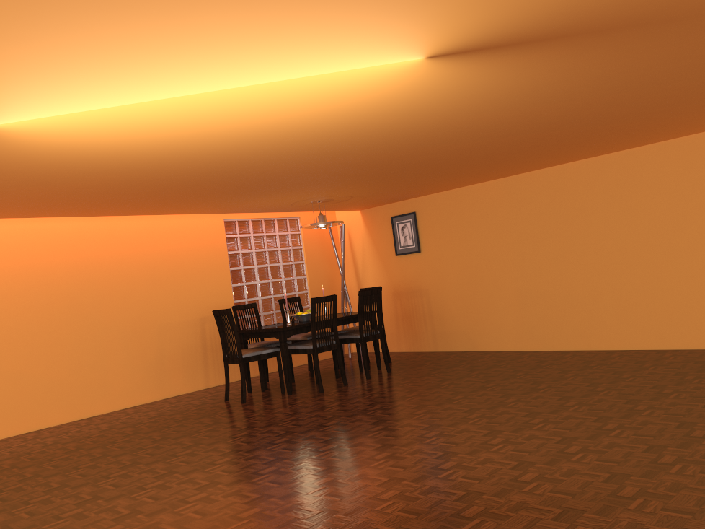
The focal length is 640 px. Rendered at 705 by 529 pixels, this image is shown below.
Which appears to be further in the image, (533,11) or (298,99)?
(298,99)

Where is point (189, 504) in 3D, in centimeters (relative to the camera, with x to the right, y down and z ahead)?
(-74, 109, 290)

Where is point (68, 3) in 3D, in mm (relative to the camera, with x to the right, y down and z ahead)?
(-726, -664, 1628)

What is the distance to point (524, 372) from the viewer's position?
5123 mm

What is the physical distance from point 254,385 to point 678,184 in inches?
164

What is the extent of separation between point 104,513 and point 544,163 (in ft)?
14.6

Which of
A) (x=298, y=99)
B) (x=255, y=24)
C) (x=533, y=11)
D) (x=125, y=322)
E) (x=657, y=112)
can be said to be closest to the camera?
(x=255, y=24)

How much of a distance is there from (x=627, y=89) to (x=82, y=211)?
13.0ft

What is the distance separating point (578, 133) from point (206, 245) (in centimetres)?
386

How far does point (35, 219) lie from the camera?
546 cm

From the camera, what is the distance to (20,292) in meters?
5.31

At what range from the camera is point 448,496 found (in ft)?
8.50

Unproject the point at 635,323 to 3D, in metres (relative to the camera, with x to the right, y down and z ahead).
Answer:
(2.44, 0.51, 5.52)

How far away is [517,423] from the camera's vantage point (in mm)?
3588

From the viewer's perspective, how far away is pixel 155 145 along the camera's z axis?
322 centimetres

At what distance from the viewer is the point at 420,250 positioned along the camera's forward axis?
7103 mm

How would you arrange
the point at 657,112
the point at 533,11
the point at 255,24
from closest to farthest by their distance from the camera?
the point at 255,24 → the point at 533,11 → the point at 657,112

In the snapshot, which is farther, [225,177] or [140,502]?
[225,177]

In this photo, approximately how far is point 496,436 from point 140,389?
3.77 meters

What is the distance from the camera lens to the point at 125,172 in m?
3.76

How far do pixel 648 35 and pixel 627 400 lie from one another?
2.21m

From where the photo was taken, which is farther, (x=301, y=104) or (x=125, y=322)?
(x=125, y=322)

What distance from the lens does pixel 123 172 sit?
149 inches
